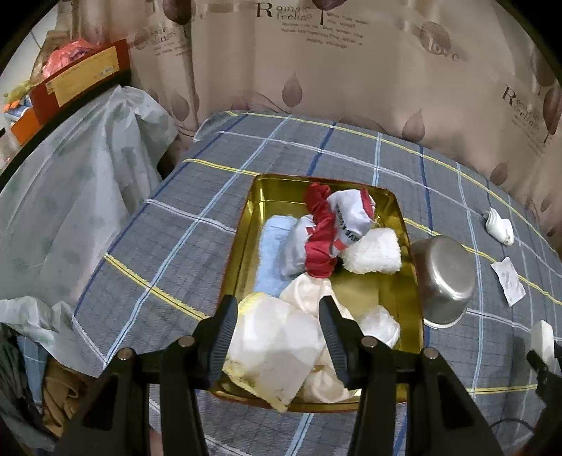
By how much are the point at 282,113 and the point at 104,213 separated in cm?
59.3

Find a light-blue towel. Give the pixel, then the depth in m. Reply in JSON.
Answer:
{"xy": [272, 246], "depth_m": 0.212}

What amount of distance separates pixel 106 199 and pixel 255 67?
1.838 ft

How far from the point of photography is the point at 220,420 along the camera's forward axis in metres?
0.138

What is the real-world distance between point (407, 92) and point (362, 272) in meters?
0.395

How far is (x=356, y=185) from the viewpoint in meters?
0.239

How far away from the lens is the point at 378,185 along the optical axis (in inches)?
12.21

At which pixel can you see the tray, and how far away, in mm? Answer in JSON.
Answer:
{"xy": [246, 241], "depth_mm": 217}

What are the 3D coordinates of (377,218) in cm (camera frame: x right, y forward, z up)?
(13.5, 26.7, 3.2)

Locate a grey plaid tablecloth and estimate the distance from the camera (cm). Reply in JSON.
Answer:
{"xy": [196, 224], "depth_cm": 26.6}

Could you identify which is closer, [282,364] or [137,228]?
[282,364]

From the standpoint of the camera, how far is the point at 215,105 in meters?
0.437

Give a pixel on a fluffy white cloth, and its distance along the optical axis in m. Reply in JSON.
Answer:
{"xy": [374, 250], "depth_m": 0.193}

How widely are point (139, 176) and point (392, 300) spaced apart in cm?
79.2

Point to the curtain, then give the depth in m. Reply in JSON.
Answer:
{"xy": [351, 80], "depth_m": 0.333}

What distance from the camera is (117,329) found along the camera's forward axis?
180mm

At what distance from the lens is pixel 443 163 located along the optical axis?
1.152 feet

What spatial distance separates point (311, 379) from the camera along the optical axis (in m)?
0.130

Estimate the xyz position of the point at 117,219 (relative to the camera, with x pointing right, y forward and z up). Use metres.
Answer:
(-0.501, 0.538, 0.070)

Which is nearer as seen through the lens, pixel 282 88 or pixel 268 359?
pixel 268 359

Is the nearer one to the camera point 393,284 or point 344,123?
point 393,284

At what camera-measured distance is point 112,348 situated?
0.166 meters

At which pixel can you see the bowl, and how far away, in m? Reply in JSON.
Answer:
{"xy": [444, 276], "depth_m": 0.177}
